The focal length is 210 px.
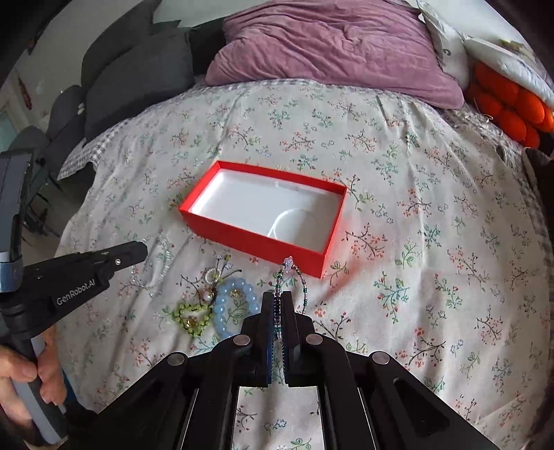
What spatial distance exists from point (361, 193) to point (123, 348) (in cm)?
39.4

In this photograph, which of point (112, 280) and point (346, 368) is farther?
point (112, 280)

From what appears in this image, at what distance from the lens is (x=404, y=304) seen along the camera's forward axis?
0.201 metres

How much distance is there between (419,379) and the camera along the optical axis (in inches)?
6.02

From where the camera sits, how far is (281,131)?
0.354m

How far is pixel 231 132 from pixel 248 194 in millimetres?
196

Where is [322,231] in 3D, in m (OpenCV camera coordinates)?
(0.048, -0.013, 0.225)

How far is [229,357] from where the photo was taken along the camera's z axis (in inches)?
2.66

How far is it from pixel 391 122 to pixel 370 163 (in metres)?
0.128

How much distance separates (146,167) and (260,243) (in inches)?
14.64

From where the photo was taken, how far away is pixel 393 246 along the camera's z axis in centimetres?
23.6

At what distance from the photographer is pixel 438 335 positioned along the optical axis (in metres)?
0.169

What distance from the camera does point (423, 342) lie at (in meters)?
0.174

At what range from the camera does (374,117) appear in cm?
33.3

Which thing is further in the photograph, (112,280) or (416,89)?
(416,89)

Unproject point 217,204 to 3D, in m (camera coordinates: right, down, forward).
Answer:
(-0.076, -0.049, 0.259)

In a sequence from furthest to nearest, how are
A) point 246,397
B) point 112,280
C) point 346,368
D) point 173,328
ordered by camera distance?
point 112,280 → point 173,328 → point 246,397 → point 346,368
